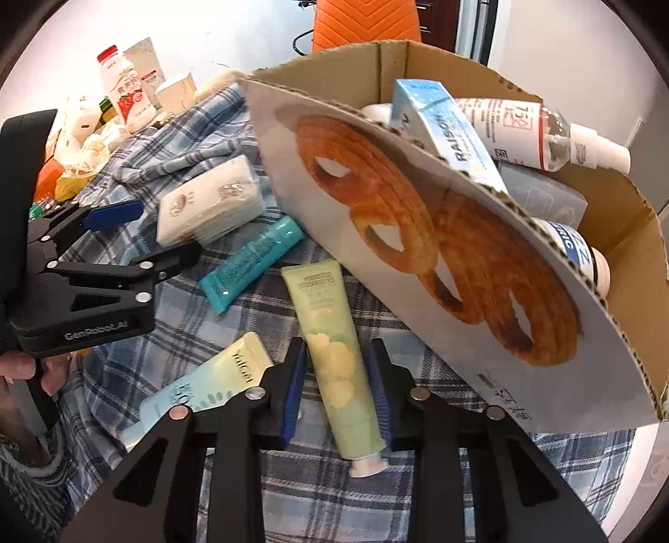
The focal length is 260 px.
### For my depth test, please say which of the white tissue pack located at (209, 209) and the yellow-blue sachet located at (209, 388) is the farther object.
The white tissue pack

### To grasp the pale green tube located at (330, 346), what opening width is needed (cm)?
2.3 cm

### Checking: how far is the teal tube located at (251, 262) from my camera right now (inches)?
5.5 in

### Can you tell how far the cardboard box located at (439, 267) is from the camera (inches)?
2.9 in

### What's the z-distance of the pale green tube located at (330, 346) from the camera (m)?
0.115 m

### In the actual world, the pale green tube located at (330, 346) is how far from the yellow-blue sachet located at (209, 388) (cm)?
6.6 cm

